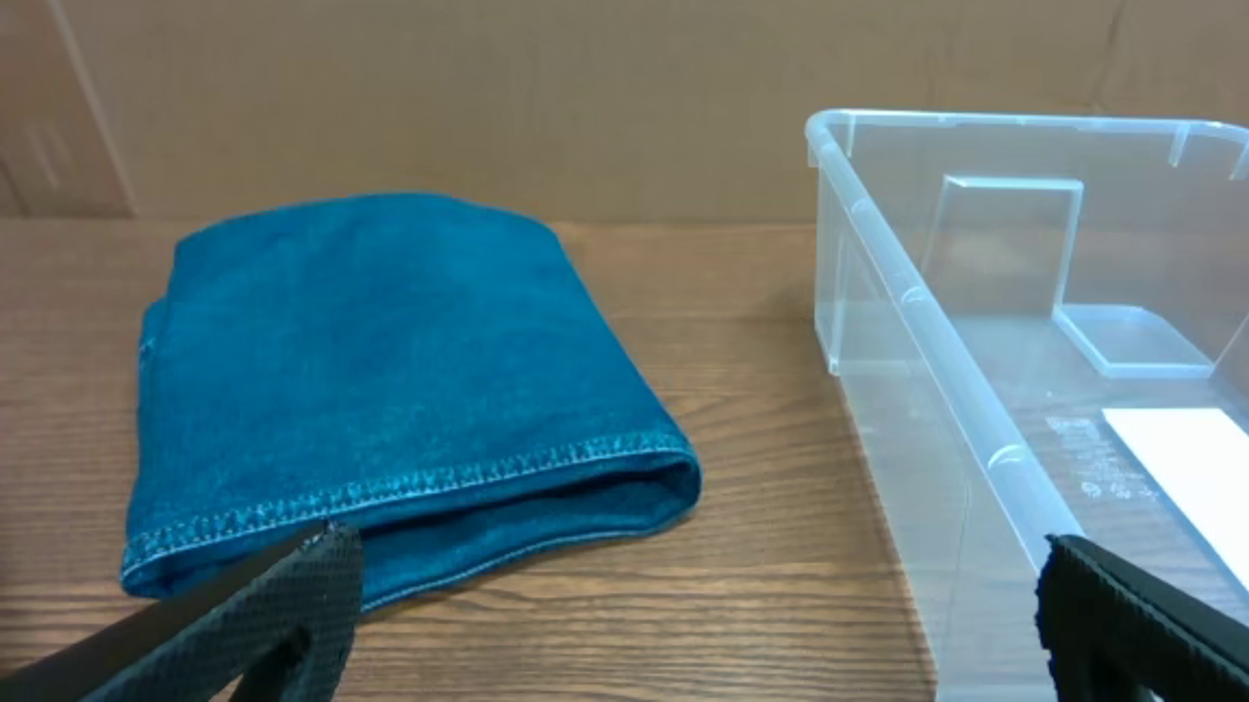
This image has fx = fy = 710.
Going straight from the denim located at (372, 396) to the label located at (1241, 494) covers 41.5cm.
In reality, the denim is 24.7cm wide.
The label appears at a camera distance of 34.5cm.
